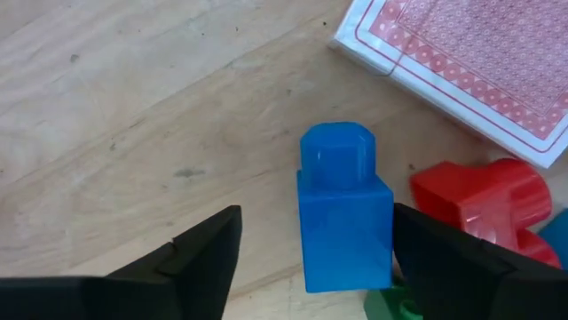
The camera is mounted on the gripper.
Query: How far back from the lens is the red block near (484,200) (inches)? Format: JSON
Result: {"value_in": 3.7}
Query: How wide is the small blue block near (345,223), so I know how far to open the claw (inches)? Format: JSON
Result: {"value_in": 1.3}
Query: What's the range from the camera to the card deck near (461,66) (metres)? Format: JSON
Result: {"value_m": 0.094}
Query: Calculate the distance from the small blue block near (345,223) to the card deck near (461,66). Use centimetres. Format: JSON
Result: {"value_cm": 6.5}
